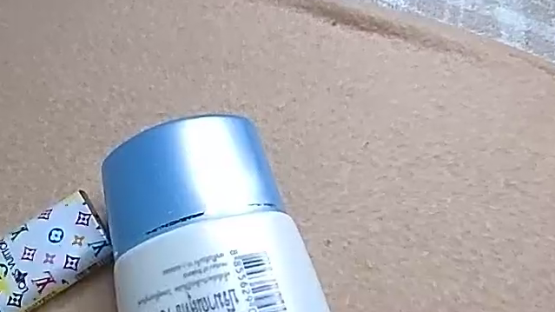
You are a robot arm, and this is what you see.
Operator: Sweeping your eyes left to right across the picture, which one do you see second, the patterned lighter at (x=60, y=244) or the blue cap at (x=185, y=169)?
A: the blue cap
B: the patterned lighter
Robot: A: the blue cap
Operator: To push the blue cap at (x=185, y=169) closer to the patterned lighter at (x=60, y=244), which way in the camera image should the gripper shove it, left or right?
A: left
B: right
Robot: A: left
